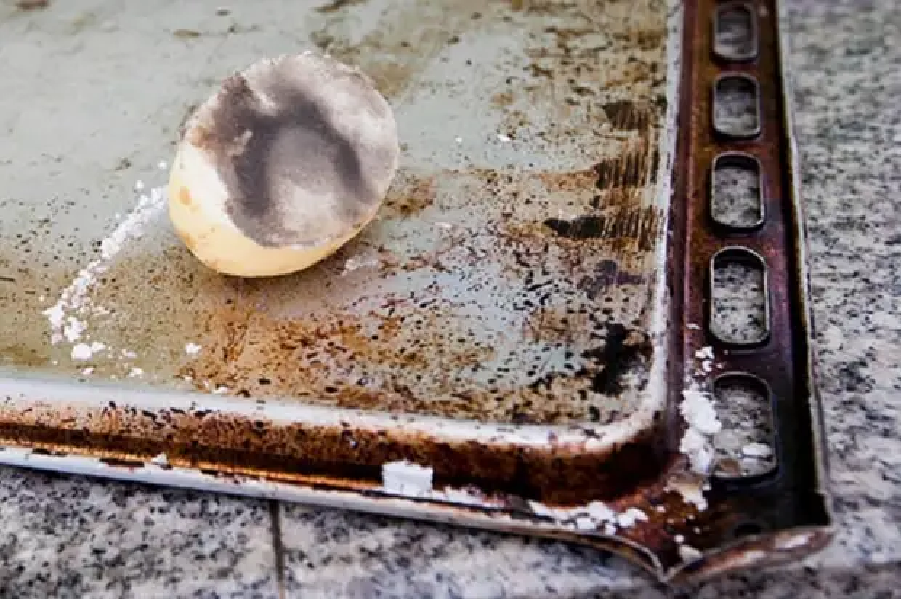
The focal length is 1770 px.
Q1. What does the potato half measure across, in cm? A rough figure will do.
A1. 6 cm

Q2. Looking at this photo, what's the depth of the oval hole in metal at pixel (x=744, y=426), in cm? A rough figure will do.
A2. 42 cm

